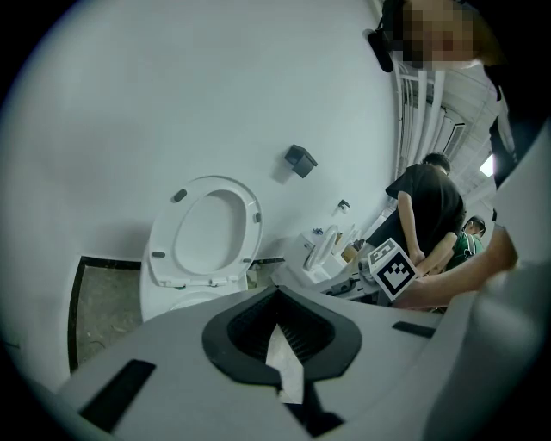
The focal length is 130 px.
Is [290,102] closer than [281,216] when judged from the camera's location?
Yes

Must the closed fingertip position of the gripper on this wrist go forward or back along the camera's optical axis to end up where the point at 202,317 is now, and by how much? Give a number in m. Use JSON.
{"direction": "back", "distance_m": 0.052}

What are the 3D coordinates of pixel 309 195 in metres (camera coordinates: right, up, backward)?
(0.302, 0.213, -1.095)

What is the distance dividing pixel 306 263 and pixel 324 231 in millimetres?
375

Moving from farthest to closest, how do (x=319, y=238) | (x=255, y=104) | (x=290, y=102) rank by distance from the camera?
(x=319, y=238)
(x=290, y=102)
(x=255, y=104)

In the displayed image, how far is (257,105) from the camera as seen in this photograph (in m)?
0.503

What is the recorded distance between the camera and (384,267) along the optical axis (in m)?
0.160

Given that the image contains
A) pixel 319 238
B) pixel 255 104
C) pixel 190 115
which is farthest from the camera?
pixel 319 238

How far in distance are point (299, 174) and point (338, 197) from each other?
0.850 metres

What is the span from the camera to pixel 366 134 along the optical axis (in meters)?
1.012

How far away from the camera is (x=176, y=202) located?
300mm

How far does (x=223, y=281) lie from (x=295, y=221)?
875 mm

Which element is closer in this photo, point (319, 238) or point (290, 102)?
point (290, 102)

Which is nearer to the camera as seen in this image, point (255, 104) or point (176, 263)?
point (176, 263)

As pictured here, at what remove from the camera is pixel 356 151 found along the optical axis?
1078 millimetres

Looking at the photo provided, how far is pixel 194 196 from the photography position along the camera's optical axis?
32.6 centimetres

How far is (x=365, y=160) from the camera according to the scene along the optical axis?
4.120 ft

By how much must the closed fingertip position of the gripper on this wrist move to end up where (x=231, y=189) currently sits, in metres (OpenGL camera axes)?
(-0.141, 0.147, -0.272)

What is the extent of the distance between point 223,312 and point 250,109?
2.388 ft

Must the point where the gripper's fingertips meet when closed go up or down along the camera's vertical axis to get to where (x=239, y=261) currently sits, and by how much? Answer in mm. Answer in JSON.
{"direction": "down", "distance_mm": 116}

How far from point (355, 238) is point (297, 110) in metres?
2.389

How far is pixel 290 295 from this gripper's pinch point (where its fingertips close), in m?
0.024

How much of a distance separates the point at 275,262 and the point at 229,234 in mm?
1119

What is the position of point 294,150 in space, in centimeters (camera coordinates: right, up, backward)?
(11.5, 41.2, -71.3)

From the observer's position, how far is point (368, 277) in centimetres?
18.8

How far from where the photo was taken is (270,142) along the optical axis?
65.6 cm

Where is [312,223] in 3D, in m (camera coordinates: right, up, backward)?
(0.426, -0.044, -1.413)
